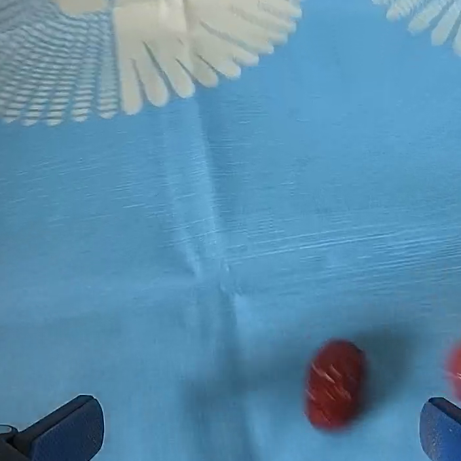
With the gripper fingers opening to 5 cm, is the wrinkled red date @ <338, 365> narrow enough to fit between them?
yes
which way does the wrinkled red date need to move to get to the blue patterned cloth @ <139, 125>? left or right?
left
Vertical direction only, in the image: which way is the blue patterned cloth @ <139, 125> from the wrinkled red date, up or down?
up
